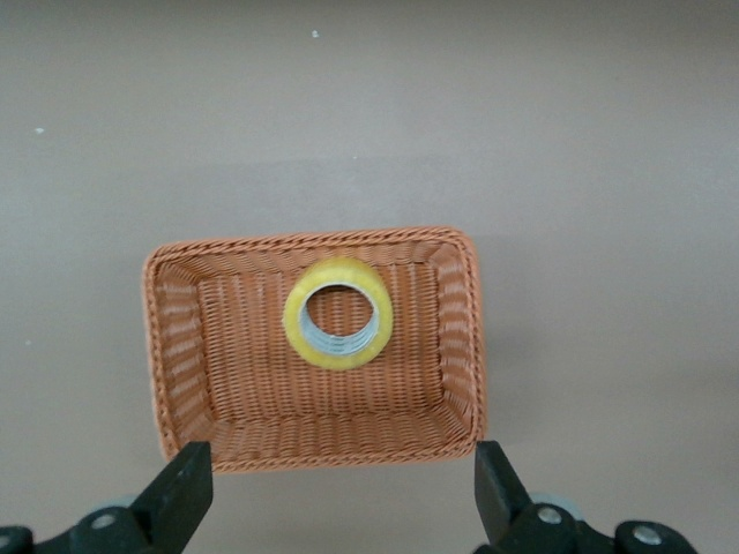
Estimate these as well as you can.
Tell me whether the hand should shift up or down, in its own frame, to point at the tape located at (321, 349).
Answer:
down
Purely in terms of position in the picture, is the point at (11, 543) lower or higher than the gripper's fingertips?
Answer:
lower
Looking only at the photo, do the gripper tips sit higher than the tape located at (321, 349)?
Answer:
no
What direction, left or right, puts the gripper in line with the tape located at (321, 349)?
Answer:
left
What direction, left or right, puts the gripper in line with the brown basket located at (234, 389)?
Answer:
left
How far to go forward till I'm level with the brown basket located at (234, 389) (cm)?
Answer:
32.1
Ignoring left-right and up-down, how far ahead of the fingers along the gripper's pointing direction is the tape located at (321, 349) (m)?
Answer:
0.289
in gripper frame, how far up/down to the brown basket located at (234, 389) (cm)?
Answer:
down 8.5
